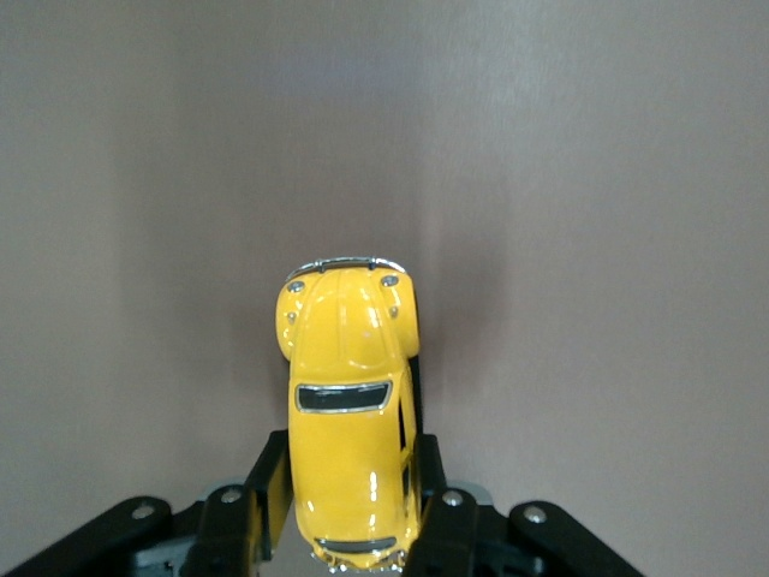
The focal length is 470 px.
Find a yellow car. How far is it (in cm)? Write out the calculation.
Position in the image: (345, 313)
Endpoints: (288, 415), (417, 411)
Size in pixels = √((417 − 288)² + (415 − 411)²) = 129 px
Physical size ≈ 3.9 cm
Distance = focal length × physical size ÷ size in pixels = 470 × 3.9 ÷ 129 = 14.2 cm
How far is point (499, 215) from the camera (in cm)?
16.1
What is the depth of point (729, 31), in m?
0.151
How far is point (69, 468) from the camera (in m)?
0.179
